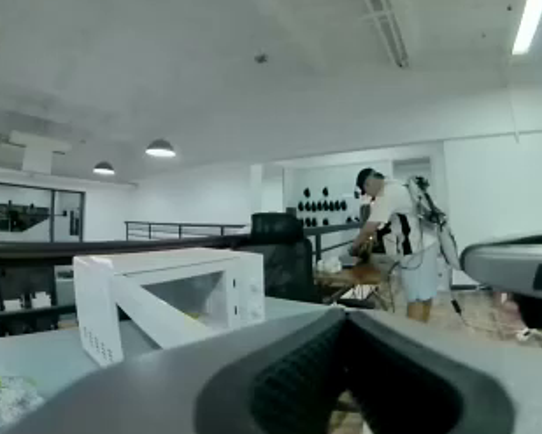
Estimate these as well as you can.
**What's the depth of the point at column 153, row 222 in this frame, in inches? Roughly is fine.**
240 inches

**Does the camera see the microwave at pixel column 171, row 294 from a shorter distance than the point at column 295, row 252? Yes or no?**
yes

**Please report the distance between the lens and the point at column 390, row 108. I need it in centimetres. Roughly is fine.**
338 centimetres

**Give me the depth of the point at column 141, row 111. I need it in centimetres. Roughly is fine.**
507 centimetres

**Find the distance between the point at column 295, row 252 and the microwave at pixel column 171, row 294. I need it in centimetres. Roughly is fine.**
82 centimetres

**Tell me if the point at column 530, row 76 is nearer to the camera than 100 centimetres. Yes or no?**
no

